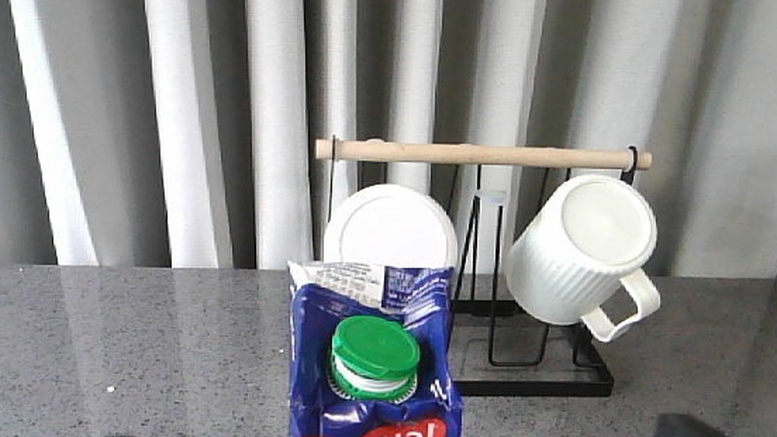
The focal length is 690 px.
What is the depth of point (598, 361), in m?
0.556
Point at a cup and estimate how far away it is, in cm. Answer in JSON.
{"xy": [586, 247], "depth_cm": 44.7}
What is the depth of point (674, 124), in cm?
68.9
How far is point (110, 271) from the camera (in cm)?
65.5
